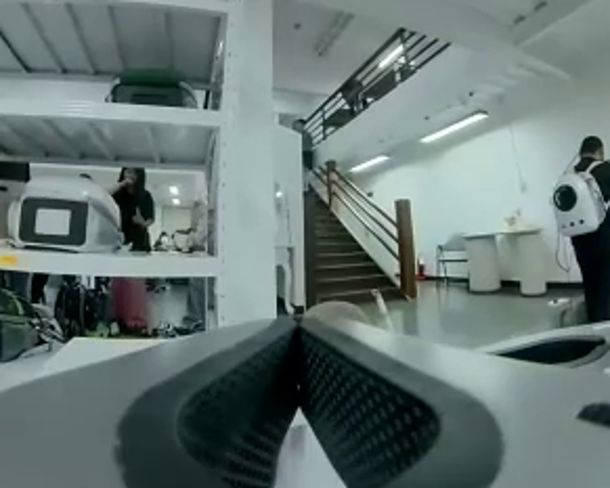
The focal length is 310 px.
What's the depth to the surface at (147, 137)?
About 96.7 cm
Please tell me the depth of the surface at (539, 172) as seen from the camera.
About 321.9 cm
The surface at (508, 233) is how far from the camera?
About 347.7 cm
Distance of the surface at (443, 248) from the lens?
About 452.7 cm
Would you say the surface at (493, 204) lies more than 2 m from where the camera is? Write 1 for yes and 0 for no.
1
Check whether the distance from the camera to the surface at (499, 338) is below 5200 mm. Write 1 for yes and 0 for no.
1
